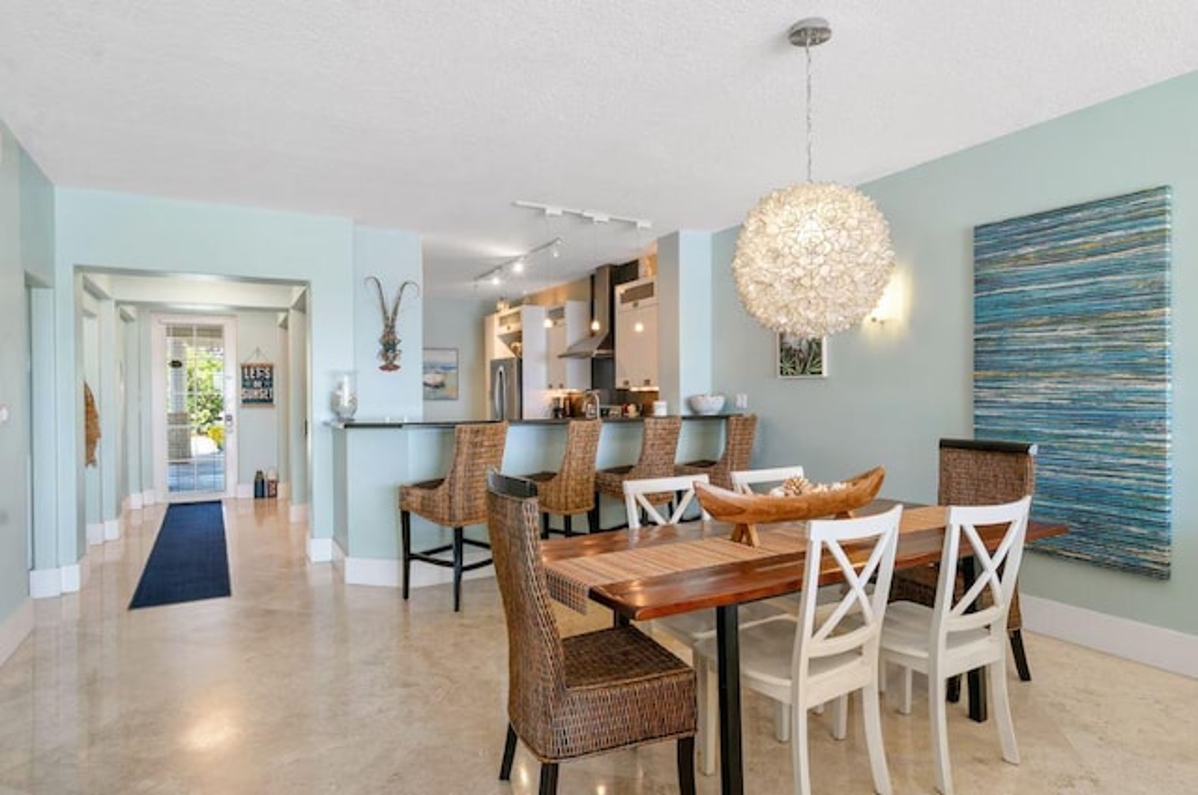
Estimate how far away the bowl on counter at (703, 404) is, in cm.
564.3
